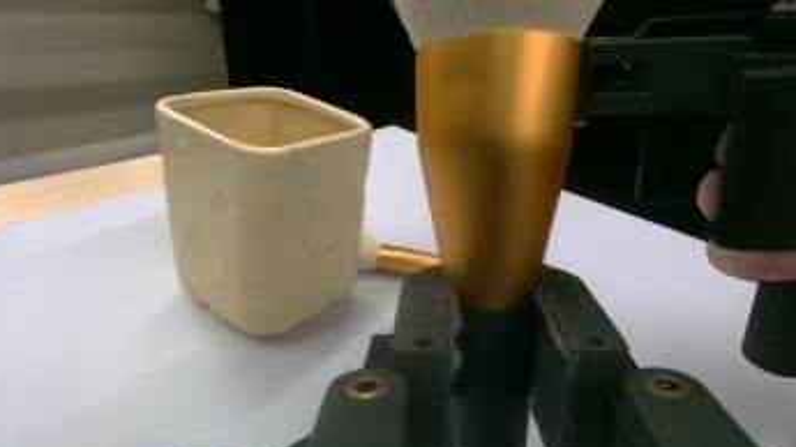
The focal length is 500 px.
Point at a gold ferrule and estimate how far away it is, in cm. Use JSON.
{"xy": [499, 74], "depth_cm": 7.1}
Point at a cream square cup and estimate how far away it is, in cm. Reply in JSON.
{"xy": [238, 185], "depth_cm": 21.8}
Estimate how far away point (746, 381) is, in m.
0.31
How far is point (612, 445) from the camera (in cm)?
6.4
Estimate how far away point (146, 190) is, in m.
0.42
